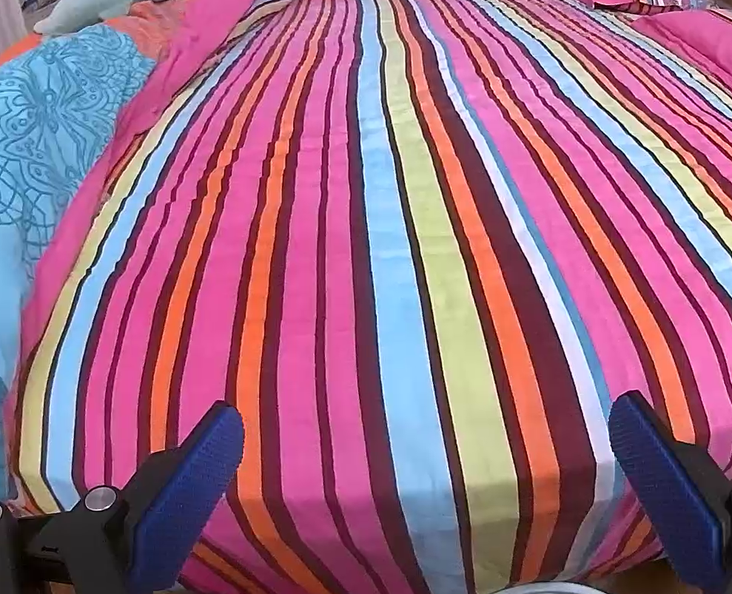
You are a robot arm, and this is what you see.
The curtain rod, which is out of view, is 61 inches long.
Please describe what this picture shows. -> A gripper with two fingers is held in front of a bed covered with colorful striped fabric, with a patterned turquoise cloth lying at the left.
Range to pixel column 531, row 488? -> 234 mm.
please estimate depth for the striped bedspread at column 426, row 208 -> 379 mm.
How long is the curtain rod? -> The curtain rod is 61 inches long.
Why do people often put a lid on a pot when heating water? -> A lid keeps heat and steam in, so the water boils sooner.
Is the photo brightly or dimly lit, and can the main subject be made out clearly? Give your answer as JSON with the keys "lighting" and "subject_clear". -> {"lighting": "bright", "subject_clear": true}
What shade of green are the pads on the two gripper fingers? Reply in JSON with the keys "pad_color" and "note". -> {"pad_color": "blue", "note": "The pads on the gripper fingers are blue, not green."}
